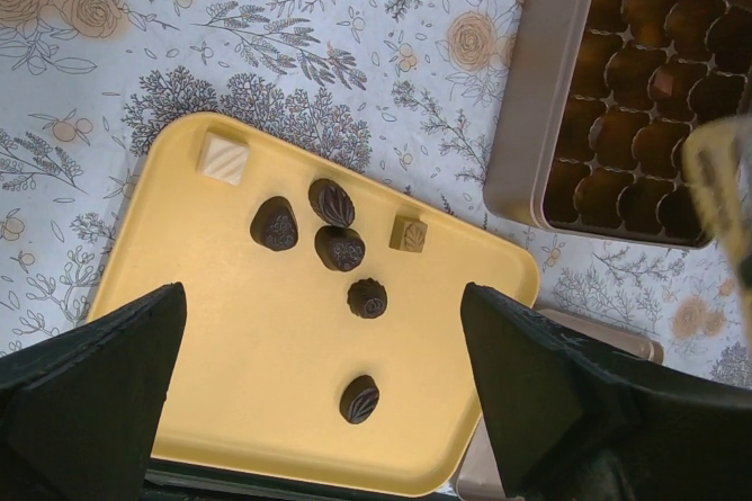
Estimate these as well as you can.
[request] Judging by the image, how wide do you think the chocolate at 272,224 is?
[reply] Approximately 0.028 m
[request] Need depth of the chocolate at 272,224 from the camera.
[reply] Approximately 0.302 m
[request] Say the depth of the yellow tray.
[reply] Approximately 0.337 m
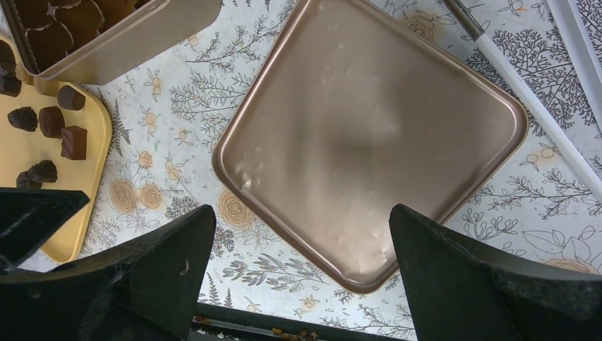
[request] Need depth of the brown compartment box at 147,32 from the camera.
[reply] Approximately 0.249 m
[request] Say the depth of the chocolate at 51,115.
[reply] Approximately 0.339 m
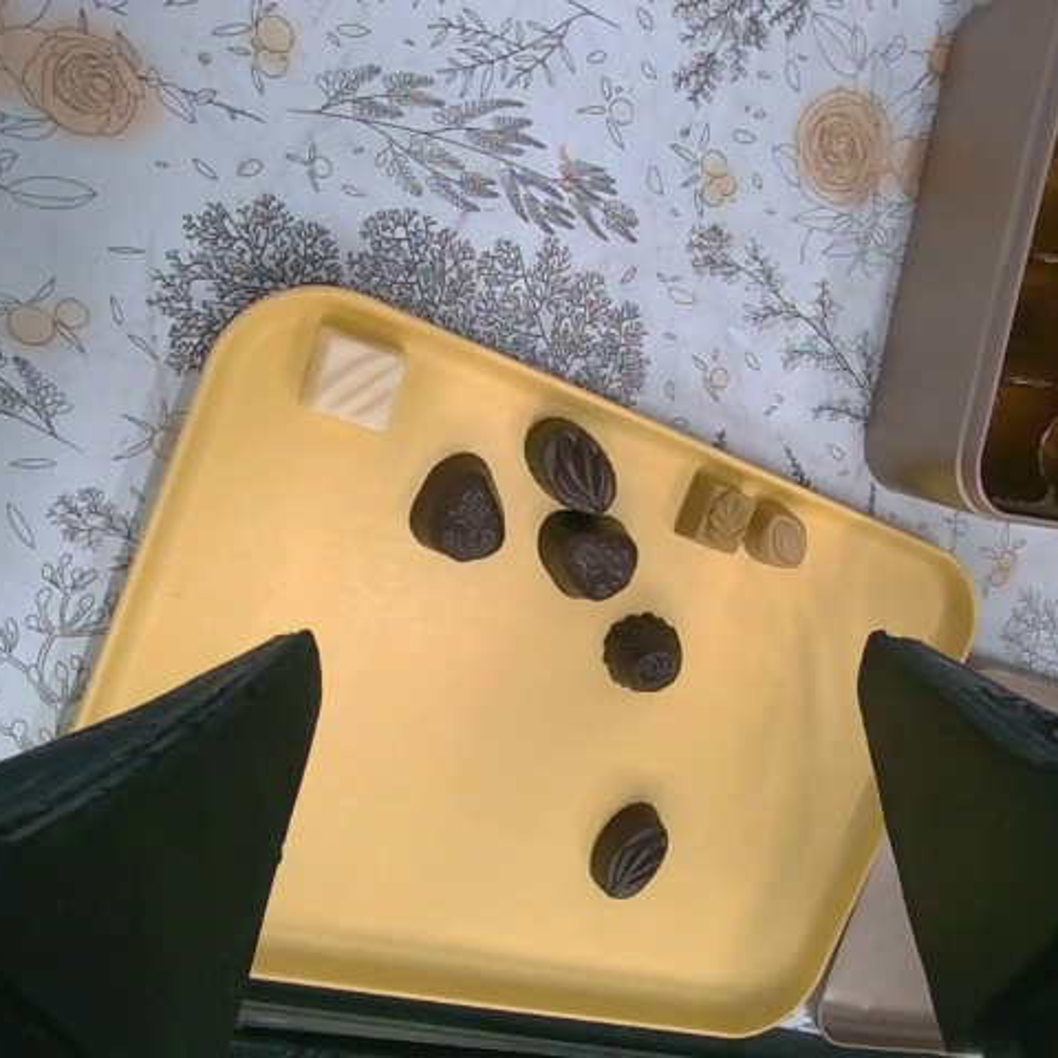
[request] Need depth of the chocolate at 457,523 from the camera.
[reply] Approximately 0.300 m
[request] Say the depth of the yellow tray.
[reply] Approximately 0.336 m
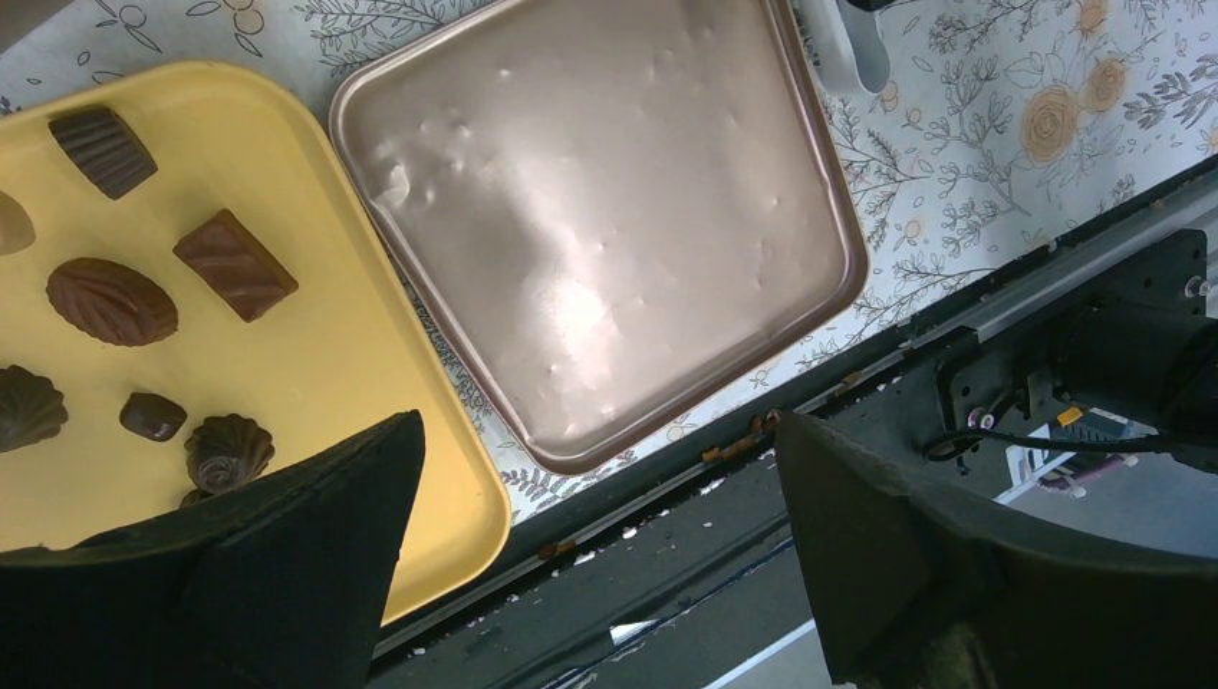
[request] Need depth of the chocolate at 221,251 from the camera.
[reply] Approximately 0.207 m
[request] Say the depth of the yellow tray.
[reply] Approximately 0.241 m
